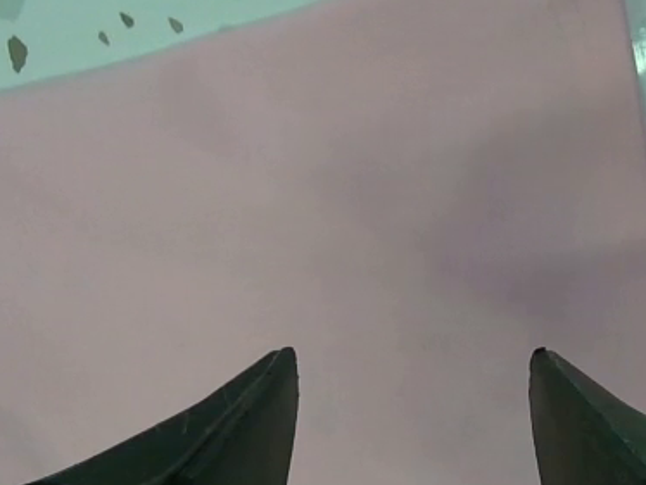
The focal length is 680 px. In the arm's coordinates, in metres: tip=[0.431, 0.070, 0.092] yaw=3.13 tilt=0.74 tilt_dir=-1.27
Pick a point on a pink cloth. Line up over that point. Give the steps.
Pink cloth: at (391, 180)
Where the gripper would land: (479, 299)
Offset right in the image ≈ -0.029 m
Offset up in the image ≈ 0.039 m
Image right, in the arm's axes = (cos(yaw), sin(yaw)) = (cos(3.13), sin(3.13)) = (-1.000, 0.012)
Image up, in the arm's axes = (-sin(yaw), cos(yaw)) = (-0.012, -1.000)
Move = offset right · image right + offset up · image up = -0.029 · (-1.000, 0.012) + 0.039 · (-0.012, -1.000) = (0.029, -0.039) m
Goal = tip + move = (0.431, 0.070) + (0.029, -0.039) = (0.460, 0.031) m
Length of the move = √(0.029² + (-0.039)²) = 0.049 m
Lined up before moving (within 0.02 m)? 0.049 ≥ 0.02, so no
